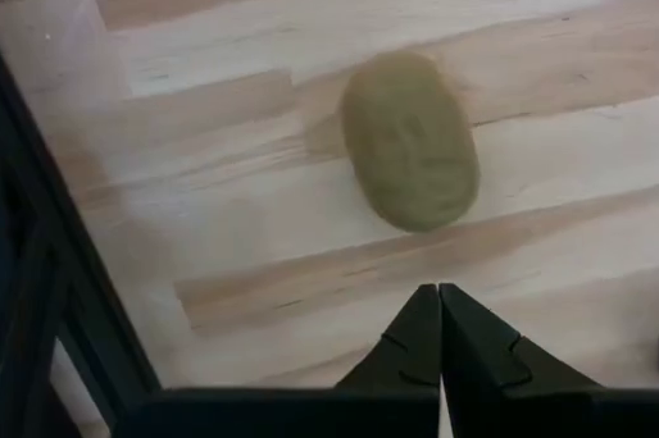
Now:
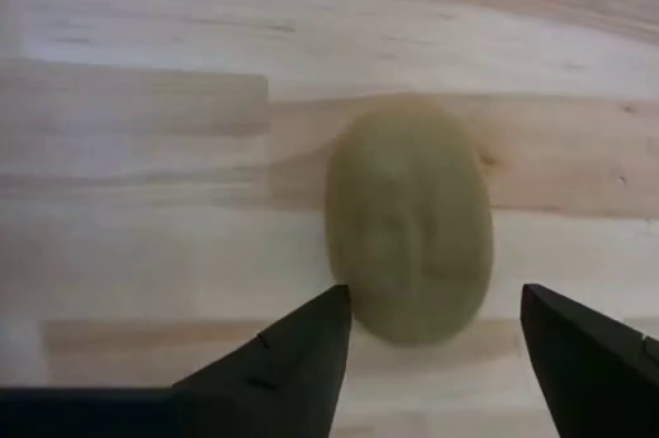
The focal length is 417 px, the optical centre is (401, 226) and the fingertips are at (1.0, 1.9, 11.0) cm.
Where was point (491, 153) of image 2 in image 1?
[463, 83]
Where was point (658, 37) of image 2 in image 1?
out of view
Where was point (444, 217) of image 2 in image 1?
[427, 122]
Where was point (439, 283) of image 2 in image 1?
[436, 171]
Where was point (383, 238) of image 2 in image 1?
[387, 147]
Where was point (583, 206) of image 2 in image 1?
[552, 106]
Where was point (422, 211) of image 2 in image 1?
[410, 122]
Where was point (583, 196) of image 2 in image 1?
[550, 98]
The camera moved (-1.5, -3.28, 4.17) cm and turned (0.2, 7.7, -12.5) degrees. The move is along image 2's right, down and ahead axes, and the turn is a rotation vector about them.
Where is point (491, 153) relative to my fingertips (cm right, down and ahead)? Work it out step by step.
In image 1: (463, 83)
Lens distortion: small
Corrected for the turn = (463, 83) rotated by (-0.2, -7.7, 12.5) degrees = (436, 97)
Disparity in y = 97 − 153 = -56 px
Pixels from centre = 97 − 226 = -129 px
Depth = (focal length × move down − pixels from centre × move ahead) ÷ disparity = (417 × (-3.28) − (-129) × 4.17) ÷ (-56) = (-1367.76 − (-537.93)) ÷ (-56) = -829.83 ÷ (-56) = 14.8 cm
Right of the camera = (x − centre x) × depth ÷ focal length = (491 − 401) × 14.8 ÷ 417 = 3.2 cm
Down from the camera = (y − centre y) × depth ÷ focal length = (153 − 226) × 14.8 ÷ 417 = -2.6 cm
From the fingertips = (right, down, depth) − fingertips = (3.2, -2.6, 14.8) − (1.0, 1.9, 11.0) = (2.2, -4.5, 3.8) cm
Between the fingers? no
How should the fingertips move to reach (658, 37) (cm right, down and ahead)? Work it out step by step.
In image 1: out of view, so can't triangulate
Estimated depth ≈ 13.5 cm
Right of the camera ≈ 8.5 cm
Down from the camera ≈ -6.2 cm
From the fingertips = (right, down, depth) − fingertips = (8.5, -6.2, 13.5) − (1.0, 1.9, 11.0) = (7.5, -8.1, 2.5) cm
Between the fingers? no
